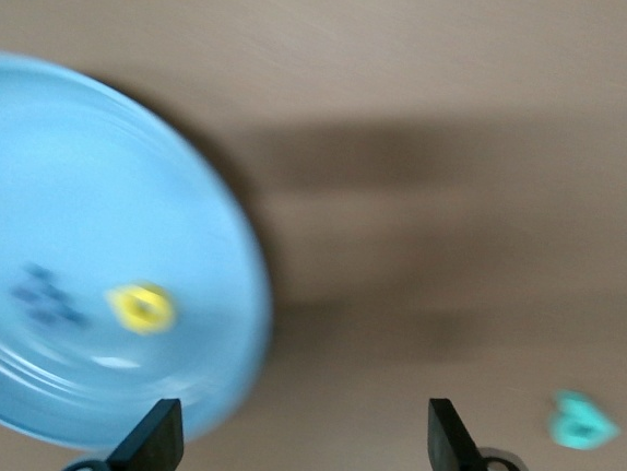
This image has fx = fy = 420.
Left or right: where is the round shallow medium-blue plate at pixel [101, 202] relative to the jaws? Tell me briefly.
Hmm, left.
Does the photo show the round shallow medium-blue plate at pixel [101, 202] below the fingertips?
No.
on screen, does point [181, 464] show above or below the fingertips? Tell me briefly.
Point [181, 464] appears below the fingertips in the photo.
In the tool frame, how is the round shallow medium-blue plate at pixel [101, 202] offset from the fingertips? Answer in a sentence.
Move 9.8 cm to the left, 8.0 cm up and 3.9 cm forward.
